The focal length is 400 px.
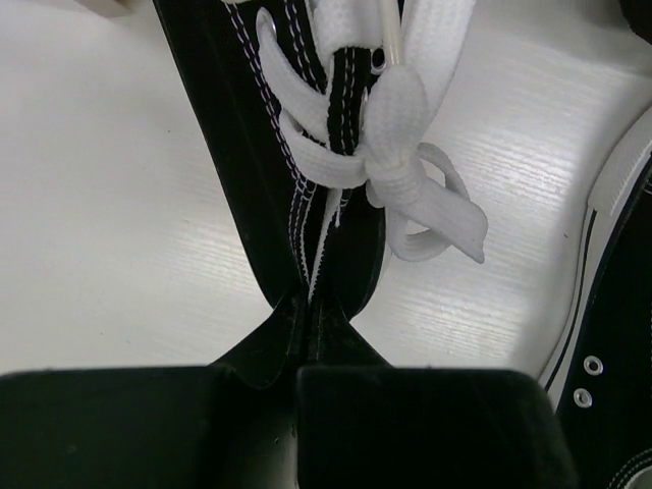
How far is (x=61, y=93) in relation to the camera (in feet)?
0.725

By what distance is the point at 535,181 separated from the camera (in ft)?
0.680

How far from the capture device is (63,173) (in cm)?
23.2

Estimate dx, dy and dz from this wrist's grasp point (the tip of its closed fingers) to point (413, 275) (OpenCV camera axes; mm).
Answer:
(53, -2, 76)

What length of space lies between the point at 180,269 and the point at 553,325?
22.0 centimetres

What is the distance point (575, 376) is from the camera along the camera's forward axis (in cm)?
19.7

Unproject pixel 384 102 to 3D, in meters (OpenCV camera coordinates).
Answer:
(0.013, -0.033, 0.090)

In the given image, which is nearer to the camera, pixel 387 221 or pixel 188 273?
pixel 387 221

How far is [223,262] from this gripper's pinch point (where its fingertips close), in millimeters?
103

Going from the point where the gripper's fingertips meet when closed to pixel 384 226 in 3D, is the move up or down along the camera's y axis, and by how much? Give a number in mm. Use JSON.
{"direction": "up", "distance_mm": 24}

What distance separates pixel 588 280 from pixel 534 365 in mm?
63

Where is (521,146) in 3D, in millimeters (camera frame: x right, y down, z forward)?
(99, -54, 204)

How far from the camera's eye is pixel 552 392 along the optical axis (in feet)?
0.710

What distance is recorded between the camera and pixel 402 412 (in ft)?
0.105

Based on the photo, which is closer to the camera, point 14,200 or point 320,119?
point 320,119

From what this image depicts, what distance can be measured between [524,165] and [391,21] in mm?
147

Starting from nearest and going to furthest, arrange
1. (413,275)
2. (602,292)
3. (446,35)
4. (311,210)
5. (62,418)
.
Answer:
(62,418) < (446,35) < (311,210) < (602,292) < (413,275)

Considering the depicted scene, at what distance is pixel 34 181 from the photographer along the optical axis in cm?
23.5

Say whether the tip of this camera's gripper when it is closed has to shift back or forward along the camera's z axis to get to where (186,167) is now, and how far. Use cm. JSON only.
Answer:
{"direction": "forward", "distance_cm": 7.5}

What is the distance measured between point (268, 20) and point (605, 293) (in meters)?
0.186

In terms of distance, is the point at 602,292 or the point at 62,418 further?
the point at 602,292

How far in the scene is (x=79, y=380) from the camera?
0.111 ft

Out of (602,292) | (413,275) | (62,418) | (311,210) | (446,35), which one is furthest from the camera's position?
(413,275)

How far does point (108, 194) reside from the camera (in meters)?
0.232

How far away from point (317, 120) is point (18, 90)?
0.218 meters

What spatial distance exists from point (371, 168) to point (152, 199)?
0.172 metres

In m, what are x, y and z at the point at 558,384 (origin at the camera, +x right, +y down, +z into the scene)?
(0.124, 0.072, 0.212)
